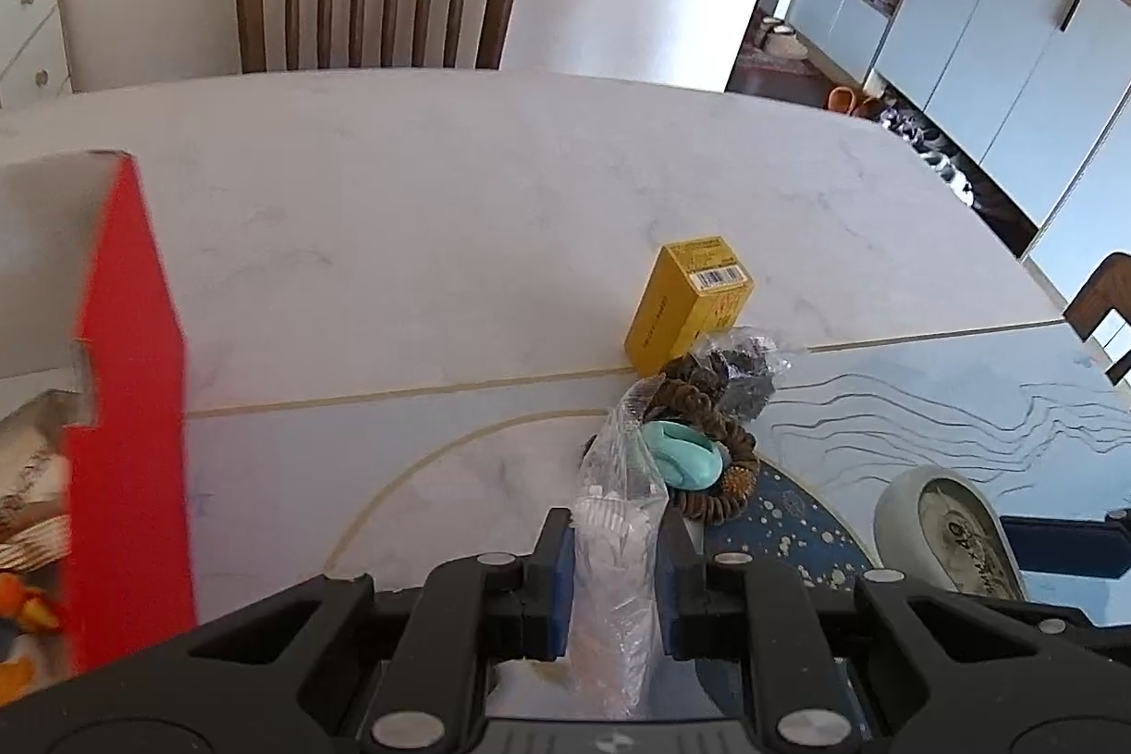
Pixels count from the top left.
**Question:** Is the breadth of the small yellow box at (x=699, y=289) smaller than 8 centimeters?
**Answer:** yep

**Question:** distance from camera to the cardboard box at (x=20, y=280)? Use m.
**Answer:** approx. 0.207 meters

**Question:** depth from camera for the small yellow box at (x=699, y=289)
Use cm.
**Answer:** approx. 27.7 centimeters

